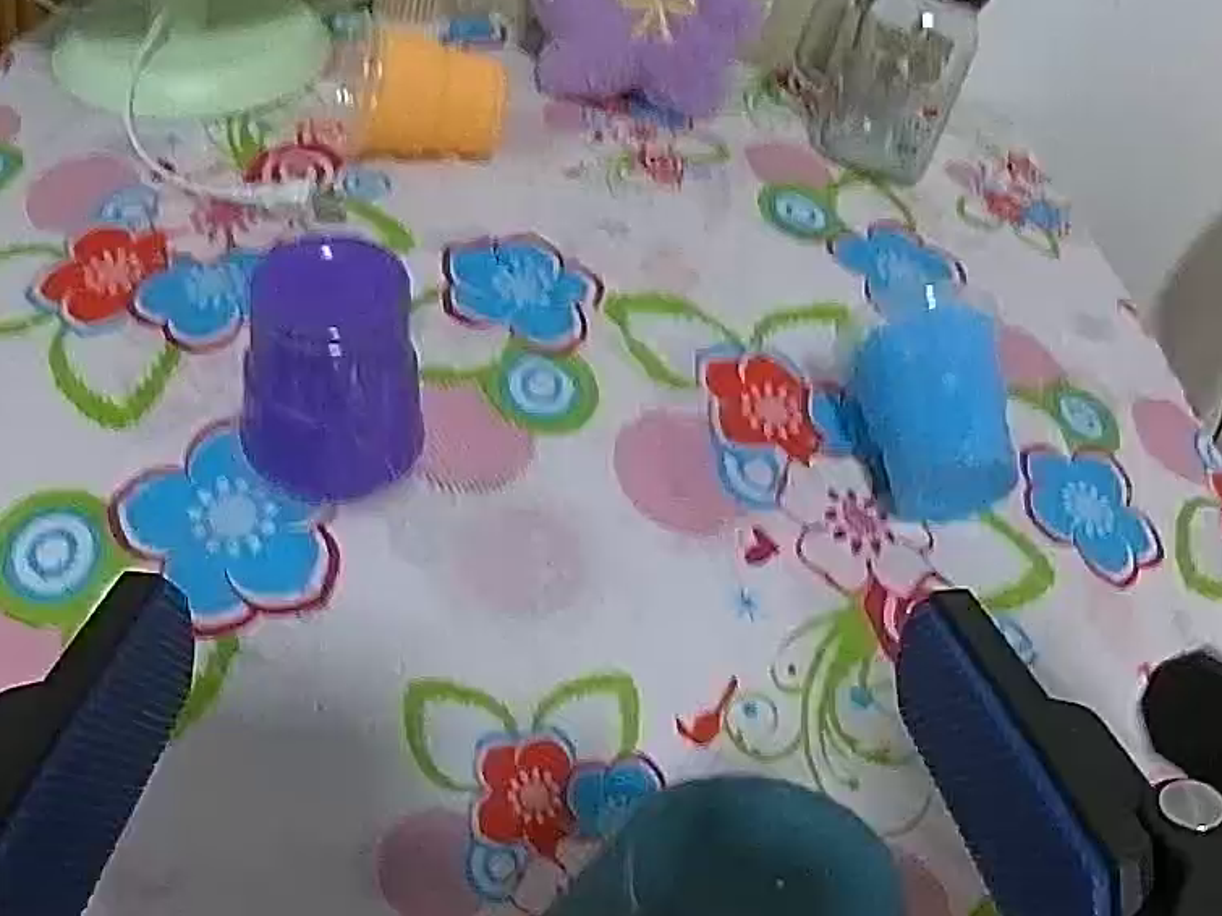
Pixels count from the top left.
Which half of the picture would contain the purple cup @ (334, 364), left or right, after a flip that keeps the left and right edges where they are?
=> Left
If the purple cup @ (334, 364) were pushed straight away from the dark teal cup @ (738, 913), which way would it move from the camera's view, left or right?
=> Left
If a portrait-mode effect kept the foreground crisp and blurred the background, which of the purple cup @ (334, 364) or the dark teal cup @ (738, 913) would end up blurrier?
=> The purple cup
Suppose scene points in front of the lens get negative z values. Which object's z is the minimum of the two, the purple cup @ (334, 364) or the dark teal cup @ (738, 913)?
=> The purple cup
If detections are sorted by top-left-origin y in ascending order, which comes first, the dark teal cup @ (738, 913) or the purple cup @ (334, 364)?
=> The purple cup
